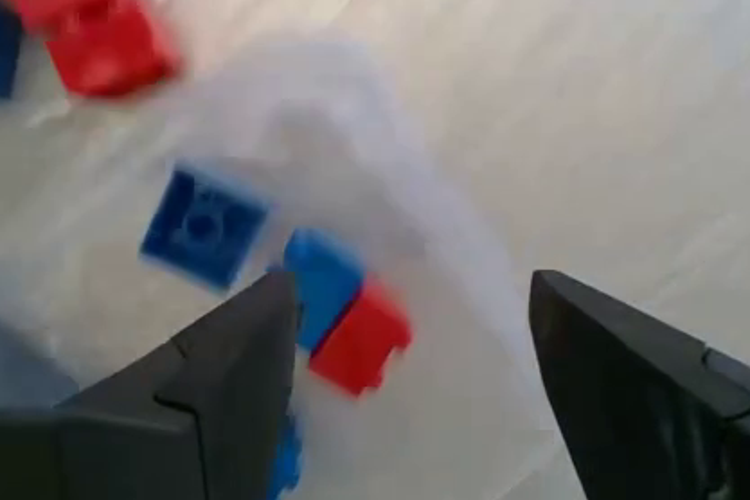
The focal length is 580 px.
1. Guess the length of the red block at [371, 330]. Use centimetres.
3.2cm
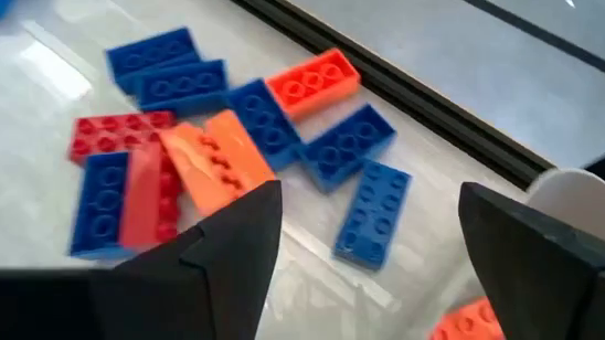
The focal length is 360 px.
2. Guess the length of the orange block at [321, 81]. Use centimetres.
6.3cm
